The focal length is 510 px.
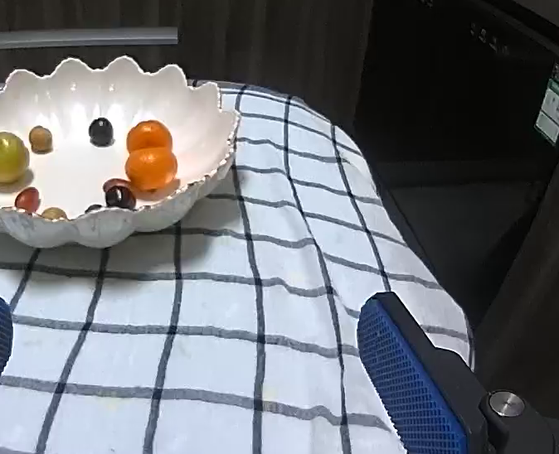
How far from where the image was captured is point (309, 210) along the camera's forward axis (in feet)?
1.52

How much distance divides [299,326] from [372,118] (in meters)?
0.79

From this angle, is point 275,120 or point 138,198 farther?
point 275,120

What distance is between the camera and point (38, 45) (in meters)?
0.91

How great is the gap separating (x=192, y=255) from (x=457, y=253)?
517mm

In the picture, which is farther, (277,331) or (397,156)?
(397,156)

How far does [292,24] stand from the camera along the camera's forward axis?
3.320 ft

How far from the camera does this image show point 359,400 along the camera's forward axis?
29.9 cm

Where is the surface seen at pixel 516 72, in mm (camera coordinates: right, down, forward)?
(310, -182, 585)

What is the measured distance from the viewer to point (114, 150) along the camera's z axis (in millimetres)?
500

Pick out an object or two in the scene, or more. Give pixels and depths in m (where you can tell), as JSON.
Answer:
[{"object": "dark plum", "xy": [120, 196]}, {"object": "green apple", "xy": [2, 156], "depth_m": 0.408}, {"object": "red grape tomato", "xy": [29, 198]}, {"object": "dark grape", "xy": [101, 130], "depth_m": 0.494}, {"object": "white scalloped bowl", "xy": [87, 229], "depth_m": 0.341}]

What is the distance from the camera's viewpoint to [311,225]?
1.464 feet

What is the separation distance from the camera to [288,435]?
0.29 meters

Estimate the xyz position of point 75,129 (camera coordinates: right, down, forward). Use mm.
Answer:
(-218, -103, 514)

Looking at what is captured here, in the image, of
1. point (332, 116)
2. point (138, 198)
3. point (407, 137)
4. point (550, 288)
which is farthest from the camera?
point (332, 116)

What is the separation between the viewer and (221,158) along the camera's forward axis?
43.8 cm

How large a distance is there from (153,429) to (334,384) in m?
0.11

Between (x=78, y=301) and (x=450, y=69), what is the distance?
25.13 inches
